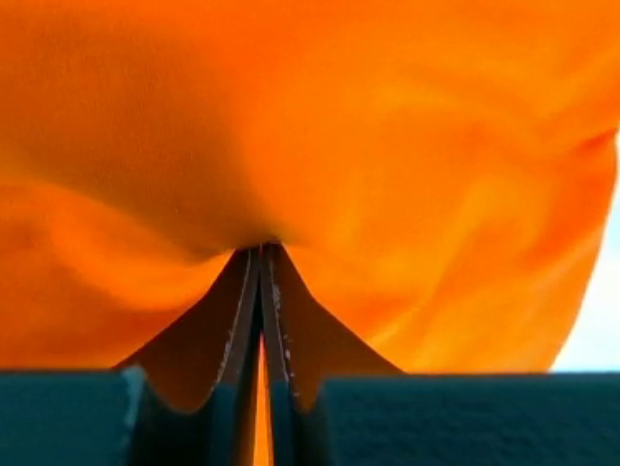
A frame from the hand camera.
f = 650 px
From the camera, how far is the point at (x=211, y=211)? Give it in centimeters. Leave out the unit.
13.9
How far away from the viewer does the point at (x=140, y=282) sit? Give it in centimeters. Leave out the unit.
15.9
Which of these two is further from the camera: the point at (x=251, y=368), the point at (x=133, y=123)?
point at (x=133, y=123)
